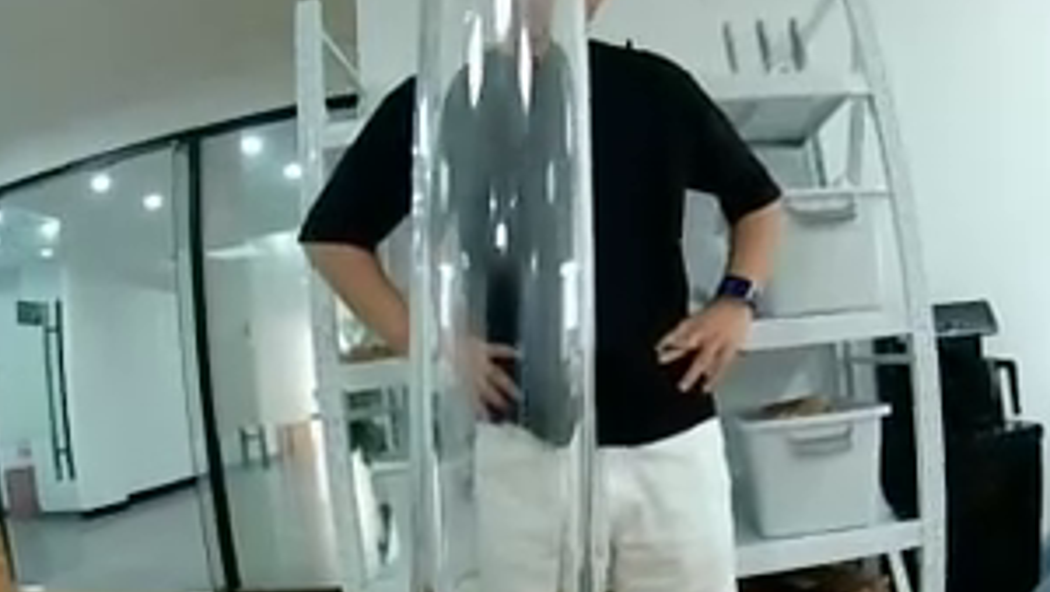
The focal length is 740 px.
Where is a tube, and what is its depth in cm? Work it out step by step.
Position in the image: (505, 194)
Endpoints: (413, 507), (588, 504)
Span in pixels = √((588 − 413)² + (507 − 504)²) = 175 px
Actual span ≈ 2.3 cm
Depth = focal length × actual span / span in pixels = 740 × 2.3 / 175 = 9.7 cm
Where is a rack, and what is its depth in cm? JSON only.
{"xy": [824, 117], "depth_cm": 147.8}
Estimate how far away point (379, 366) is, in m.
1.351
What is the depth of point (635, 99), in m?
1.004
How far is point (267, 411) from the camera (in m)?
3.310
